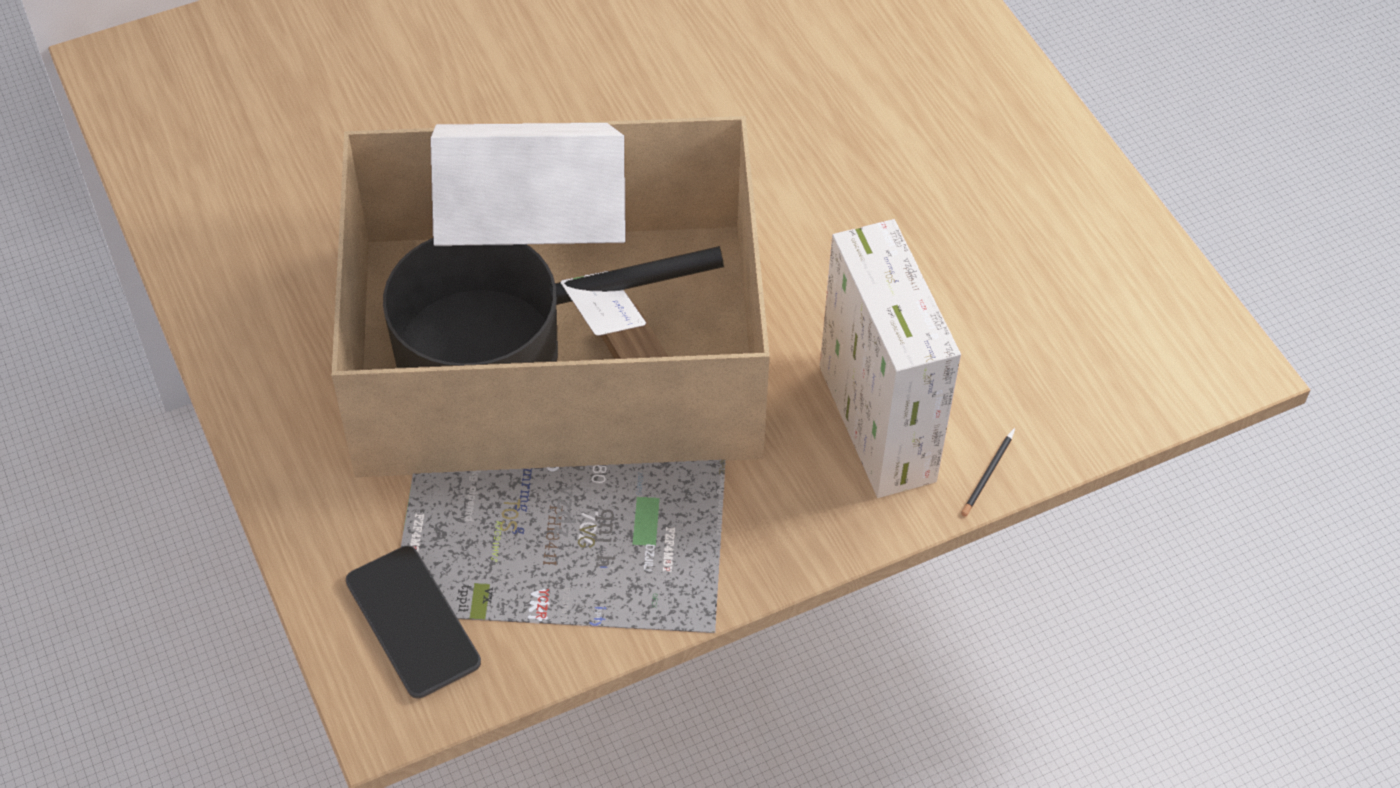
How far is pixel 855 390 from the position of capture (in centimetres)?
199.2

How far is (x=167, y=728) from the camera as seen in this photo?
2655mm

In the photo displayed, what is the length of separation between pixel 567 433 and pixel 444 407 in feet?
0.41

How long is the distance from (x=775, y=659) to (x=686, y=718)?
14.5 cm

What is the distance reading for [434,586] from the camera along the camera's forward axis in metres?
1.94

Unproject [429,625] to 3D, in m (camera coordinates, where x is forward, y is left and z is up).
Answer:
(1.916, 0.250, -0.214)

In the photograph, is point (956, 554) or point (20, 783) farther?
point (956, 554)

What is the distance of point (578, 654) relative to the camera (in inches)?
75.26

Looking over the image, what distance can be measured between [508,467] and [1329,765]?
1.24m

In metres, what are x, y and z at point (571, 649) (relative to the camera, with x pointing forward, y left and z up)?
(1.915, 0.119, -0.236)

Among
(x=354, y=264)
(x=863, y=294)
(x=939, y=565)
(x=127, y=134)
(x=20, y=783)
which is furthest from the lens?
(x=939, y=565)

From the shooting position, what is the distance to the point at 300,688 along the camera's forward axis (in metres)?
2.69

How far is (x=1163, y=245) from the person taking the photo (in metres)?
2.20

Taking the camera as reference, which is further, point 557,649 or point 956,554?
point 956,554

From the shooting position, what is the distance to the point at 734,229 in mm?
2206

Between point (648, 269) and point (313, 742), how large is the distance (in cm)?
94.8

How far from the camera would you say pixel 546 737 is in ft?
8.71
